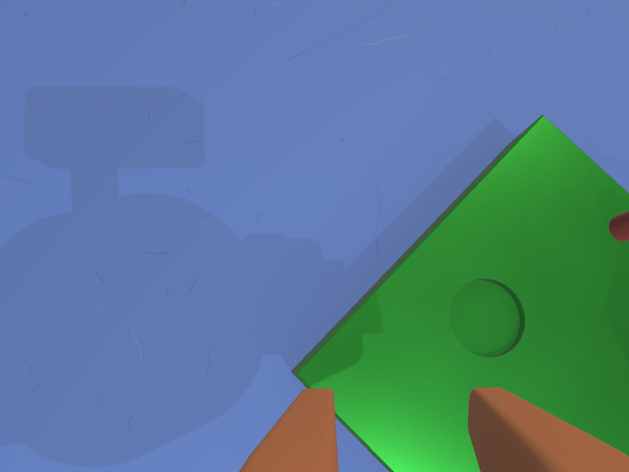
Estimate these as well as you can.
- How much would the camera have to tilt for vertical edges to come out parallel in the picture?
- around 76 deg
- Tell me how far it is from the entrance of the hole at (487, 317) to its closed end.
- around 4 millimetres
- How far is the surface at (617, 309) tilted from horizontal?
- around 0 deg
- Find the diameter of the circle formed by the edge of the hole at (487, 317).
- around 25 millimetres
